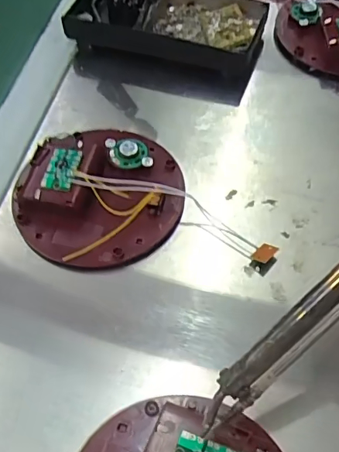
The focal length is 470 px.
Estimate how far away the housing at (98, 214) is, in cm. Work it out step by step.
Edge pixels: (11, 199), (185, 199)
Actual size ≈ 12.1 cm
Size in pixels = 185 − 11 = 174 px
Distance from the camera = focal length × actual size / size in pixels = 470 × 12.1 / 174 = 32.7 cm
